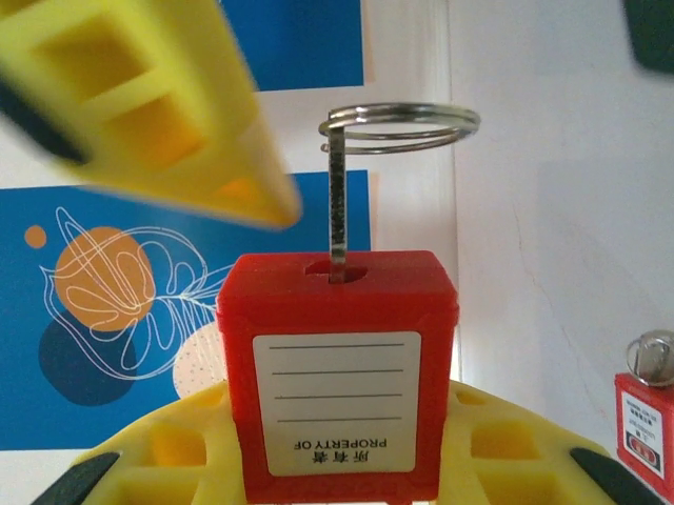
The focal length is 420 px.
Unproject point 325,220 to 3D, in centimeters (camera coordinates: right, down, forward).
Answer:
(-1.8, -4.7, 62.2)

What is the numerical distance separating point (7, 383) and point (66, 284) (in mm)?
195

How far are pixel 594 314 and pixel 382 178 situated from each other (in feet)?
1.289

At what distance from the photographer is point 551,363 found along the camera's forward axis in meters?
0.327

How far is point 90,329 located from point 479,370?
0.581 m

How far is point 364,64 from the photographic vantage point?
0.610m

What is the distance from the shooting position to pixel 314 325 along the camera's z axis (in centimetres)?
6.5

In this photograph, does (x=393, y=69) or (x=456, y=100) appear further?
(x=393, y=69)

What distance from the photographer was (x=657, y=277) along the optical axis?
207 mm

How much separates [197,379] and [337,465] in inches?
24.80

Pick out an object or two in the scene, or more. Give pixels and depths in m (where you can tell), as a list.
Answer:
- wire ring (400, 118)
- steel key (335, 210): 0.070 m
- red plastic padlock (337, 368): 0.067 m

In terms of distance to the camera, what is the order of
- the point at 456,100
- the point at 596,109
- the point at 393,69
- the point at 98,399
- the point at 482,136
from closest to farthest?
the point at 596,109 → the point at 482,136 → the point at 456,100 → the point at 393,69 → the point at 98,399

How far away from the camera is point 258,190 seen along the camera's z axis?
0.068m

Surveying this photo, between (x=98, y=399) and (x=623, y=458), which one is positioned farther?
(x=98, y=399)

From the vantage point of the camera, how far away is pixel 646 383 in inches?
7.53

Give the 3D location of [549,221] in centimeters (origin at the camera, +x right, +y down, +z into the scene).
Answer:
(16.5, -2.4, 32.1)

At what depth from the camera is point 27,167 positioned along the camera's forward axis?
24.91 inches

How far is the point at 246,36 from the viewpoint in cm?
61.6
